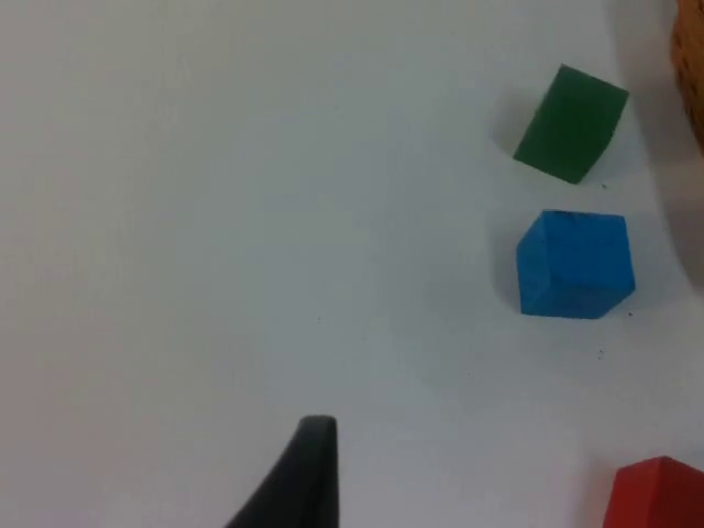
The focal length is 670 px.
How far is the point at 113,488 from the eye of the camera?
14.13 inches

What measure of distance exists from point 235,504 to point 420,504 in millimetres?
100

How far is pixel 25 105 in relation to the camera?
459 mm

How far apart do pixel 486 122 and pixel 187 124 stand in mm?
213

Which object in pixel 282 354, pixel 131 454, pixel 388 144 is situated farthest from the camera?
pixel 388 144

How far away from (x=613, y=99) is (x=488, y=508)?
0.272 meters

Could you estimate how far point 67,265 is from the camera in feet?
1.349

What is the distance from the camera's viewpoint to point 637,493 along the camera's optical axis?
1.167 feet

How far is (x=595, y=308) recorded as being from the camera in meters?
0.409

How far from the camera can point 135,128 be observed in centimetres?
46.0

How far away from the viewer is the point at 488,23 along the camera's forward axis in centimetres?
53.5

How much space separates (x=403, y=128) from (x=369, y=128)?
25 millimetres

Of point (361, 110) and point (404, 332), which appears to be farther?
point (361, 110)

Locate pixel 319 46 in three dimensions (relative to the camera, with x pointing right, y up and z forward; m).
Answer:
(-0.027, 0.172, 0.508)

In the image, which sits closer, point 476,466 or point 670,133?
point 476,466

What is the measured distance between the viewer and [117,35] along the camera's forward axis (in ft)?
1.617

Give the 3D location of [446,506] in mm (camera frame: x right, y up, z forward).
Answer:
(49, -127, 373)

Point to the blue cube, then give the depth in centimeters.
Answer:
(574, 265), 39.1 centimeters
